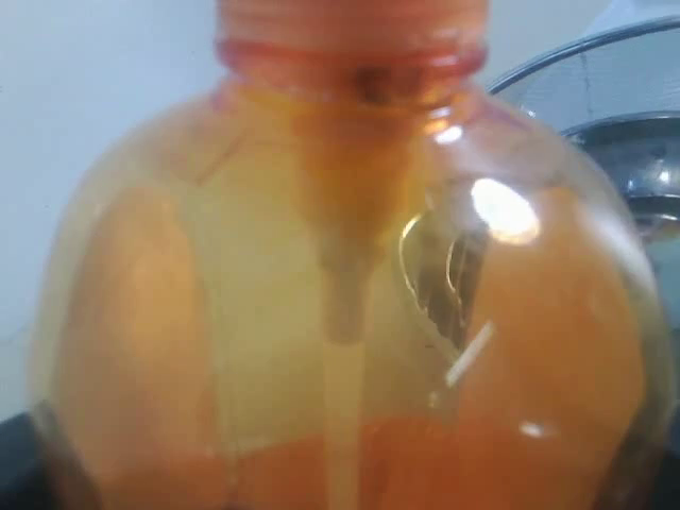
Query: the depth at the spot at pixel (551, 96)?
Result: approx. 0.281 m
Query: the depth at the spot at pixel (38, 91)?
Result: approx. 0.420 m
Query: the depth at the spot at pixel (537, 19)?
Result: approx. 0.466 m
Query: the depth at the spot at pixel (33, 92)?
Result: approx. 0.418 m
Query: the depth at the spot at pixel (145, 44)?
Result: approx. 0.440 m
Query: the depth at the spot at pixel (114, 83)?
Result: approx. 0.443 m
